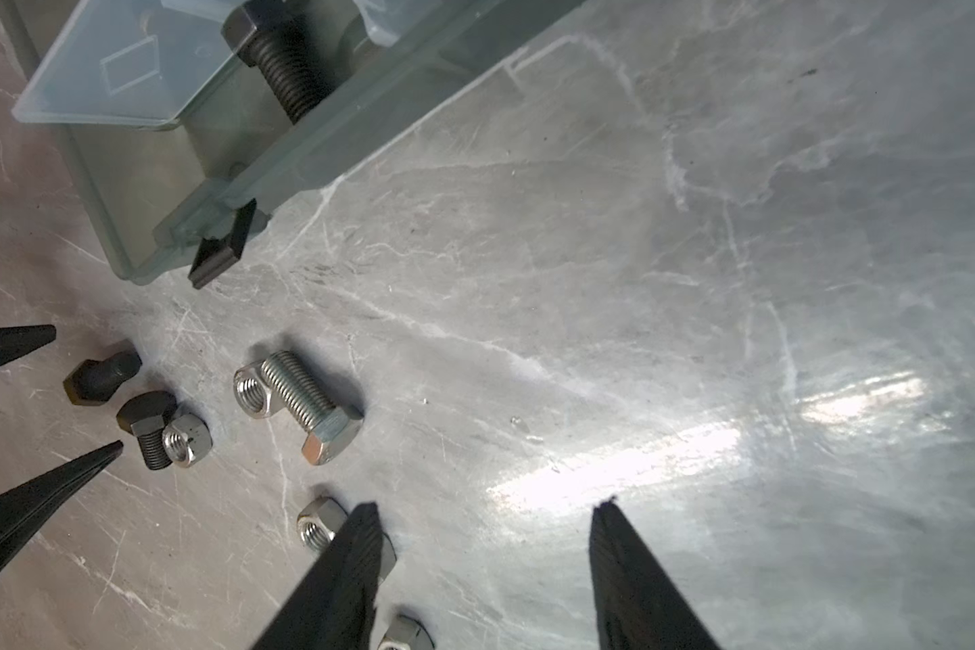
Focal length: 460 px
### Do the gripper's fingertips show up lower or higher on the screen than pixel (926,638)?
higher

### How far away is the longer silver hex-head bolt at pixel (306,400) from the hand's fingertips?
13.3 cm

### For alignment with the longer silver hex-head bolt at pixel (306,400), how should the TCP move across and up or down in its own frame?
left by 8.1 cm and down by 5.0 cm

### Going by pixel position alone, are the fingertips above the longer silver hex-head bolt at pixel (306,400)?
no

